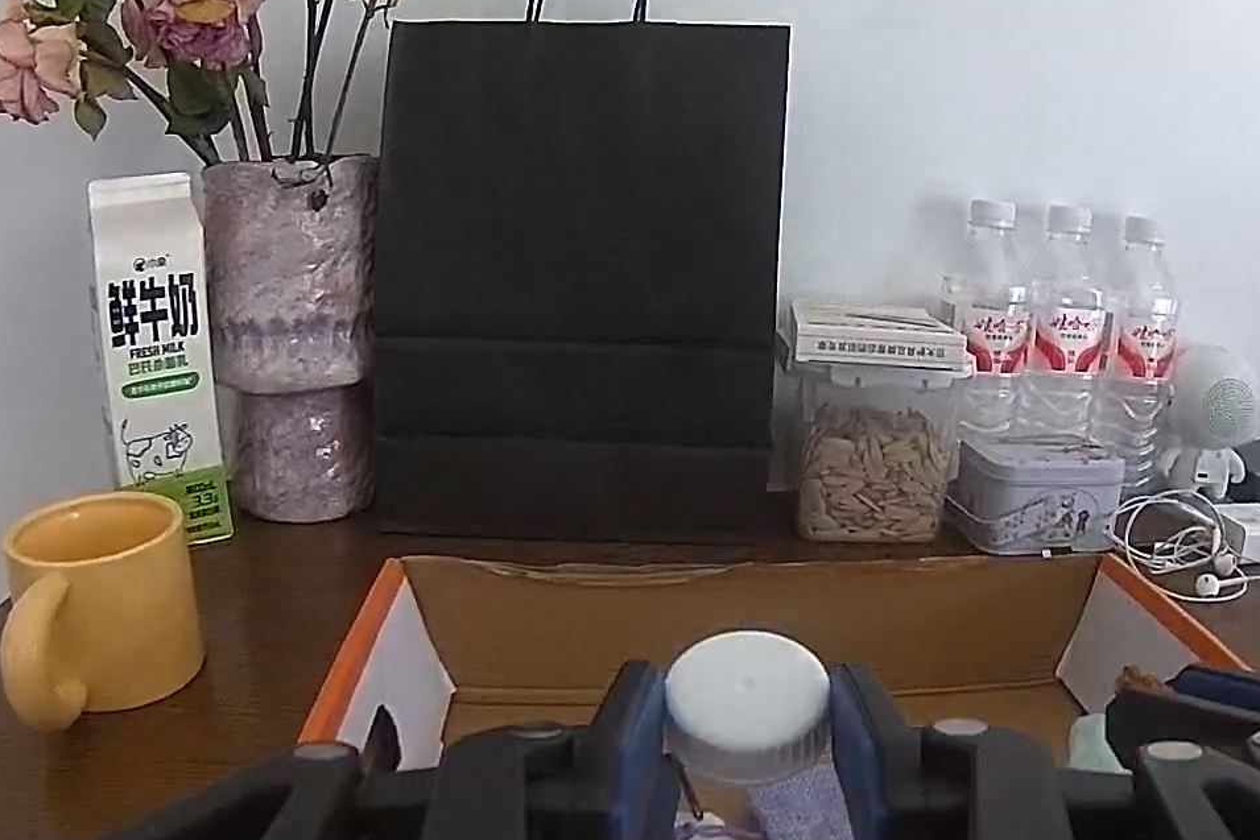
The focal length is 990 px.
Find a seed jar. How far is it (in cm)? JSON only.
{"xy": [876, 450], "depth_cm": 62.8}
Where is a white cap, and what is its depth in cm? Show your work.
Pixel: (747, 687)
Endpoints: (747, 630), (747, 789)
Apparent size = 789 − 630 = 159 px
True size ≈ 2.2 cm
Depth = focal length × true size ÷ apparent size = 990 × 2.2 ÷ 159 = 13.7 cm
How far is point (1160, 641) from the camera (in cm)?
39.2
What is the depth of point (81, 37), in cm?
45.3
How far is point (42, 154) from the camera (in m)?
0.62
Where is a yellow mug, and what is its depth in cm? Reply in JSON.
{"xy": [104, 601], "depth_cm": 36.2}
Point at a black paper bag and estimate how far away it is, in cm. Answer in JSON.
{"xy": [582, 265], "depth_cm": 59.0}
